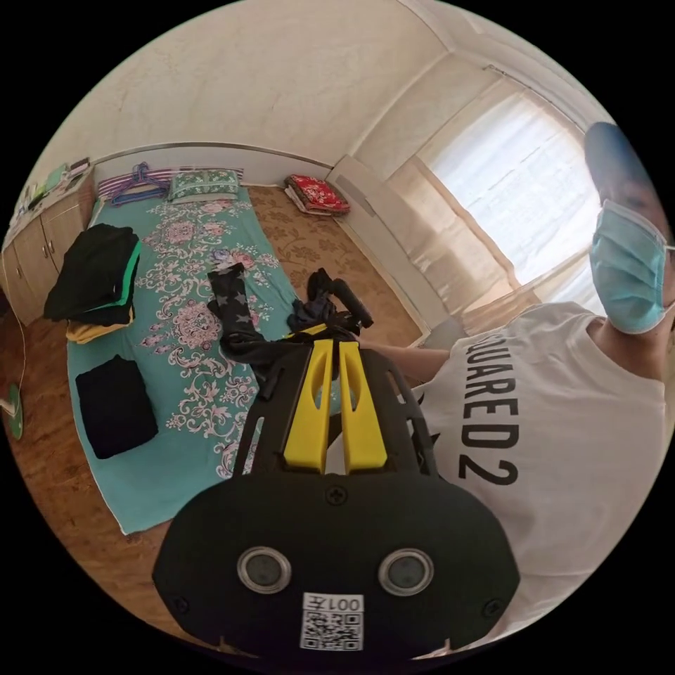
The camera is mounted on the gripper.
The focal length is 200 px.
Query: Along the viewing direction, how far away is the surface at (225, 234)? Measure in millimeters.
Result: 811
Query: Need depth of the surface at (216, 346) from the camera. Measure in millimeters.
Result: 583
Query: From the viewpoint of this shot, is the surface at (344, 190) under 2000 millimetres away?
Result: Yes.
Query: Please tell me the depth of the surface at (389, 175) as seen from the camera. Measure in millimeters.
Result: 1196
Query: What depth does the camera see the surface at (383, 187) at? Measure in millimeters.
Result: 1263
Query: What's the depth of the surface at (326, 224) in this frame? Measure in millimeters.
Result: 1358
Query: Distance from the surface at (225, 234) to the surface at (344, 190)? Measure in millimeters.
Result: 1187
